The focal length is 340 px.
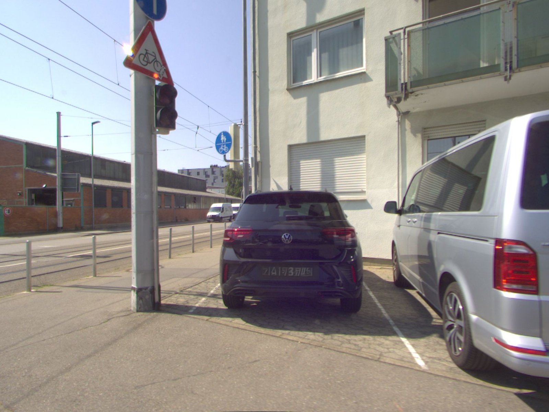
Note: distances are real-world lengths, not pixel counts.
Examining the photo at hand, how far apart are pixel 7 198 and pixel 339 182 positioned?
115 feet

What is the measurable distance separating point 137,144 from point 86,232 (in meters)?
25.4

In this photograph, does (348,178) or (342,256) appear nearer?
(342,256)

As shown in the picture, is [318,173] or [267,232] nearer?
[267,232]

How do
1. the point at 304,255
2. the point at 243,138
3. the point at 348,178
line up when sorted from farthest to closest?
the point at 243,138 > the point at 348,178 > the point at 304,255

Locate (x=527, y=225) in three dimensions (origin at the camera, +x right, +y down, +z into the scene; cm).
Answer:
(154, 12, 213)

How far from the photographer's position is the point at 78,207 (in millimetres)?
28357

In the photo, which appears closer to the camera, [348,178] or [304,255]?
[304,255]

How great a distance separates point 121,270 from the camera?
26.9 feet

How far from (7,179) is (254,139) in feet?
107

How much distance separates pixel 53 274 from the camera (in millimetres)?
7908

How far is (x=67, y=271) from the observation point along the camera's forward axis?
8307 mm

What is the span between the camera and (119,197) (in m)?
33.5

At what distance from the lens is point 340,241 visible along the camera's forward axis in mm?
3702

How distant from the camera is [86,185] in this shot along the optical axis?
29329mm

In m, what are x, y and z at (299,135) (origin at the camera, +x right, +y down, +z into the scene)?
(0.62, -1.70, 8.54)

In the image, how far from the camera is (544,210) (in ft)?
6.71

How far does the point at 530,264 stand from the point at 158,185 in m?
3.98

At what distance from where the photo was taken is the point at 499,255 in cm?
224

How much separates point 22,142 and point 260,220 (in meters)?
35.4

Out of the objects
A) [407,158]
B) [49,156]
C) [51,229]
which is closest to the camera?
[407,158]

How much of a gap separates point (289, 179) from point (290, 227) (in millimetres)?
5049

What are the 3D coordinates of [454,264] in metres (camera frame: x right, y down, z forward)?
(1.52, 0.48, 2.92)
